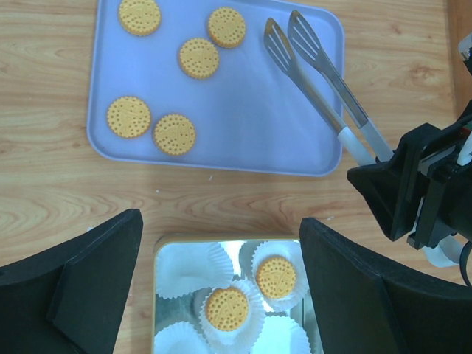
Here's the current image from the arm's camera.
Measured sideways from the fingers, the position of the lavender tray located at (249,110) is 3 centimetres to the right.
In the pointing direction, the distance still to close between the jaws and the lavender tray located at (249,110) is 24 centimetres.
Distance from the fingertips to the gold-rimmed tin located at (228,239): 21 centimetres.
